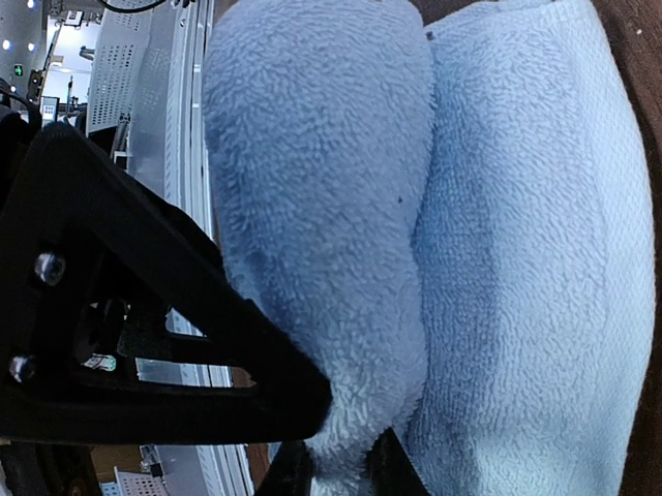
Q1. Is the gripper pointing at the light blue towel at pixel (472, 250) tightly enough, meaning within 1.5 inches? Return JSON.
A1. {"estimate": false}

